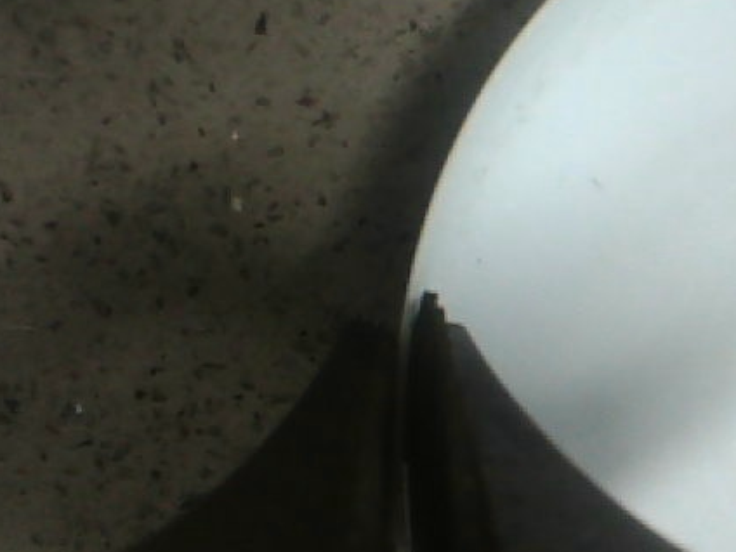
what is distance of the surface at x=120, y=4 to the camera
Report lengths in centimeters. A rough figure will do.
Depth: 13 cm.
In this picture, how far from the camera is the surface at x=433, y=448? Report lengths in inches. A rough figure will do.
Somewhere near 4 in.
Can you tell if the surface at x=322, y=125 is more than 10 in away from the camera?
No
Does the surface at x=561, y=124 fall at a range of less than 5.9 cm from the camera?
No
